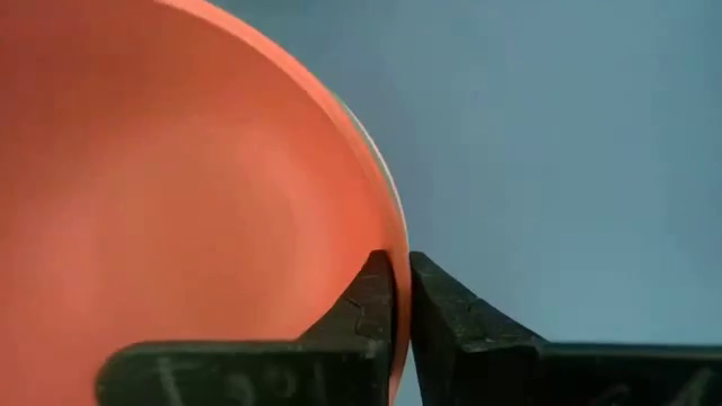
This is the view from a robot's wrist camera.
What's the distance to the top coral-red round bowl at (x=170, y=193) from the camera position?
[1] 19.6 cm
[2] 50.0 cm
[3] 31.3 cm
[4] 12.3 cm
4
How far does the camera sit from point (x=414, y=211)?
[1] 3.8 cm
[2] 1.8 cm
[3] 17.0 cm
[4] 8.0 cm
3
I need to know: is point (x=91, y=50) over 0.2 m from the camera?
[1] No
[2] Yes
1
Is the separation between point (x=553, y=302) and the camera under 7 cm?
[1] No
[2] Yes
1
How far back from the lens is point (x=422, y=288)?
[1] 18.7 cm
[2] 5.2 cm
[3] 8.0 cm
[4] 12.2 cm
3
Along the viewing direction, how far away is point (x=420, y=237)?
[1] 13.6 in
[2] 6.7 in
2
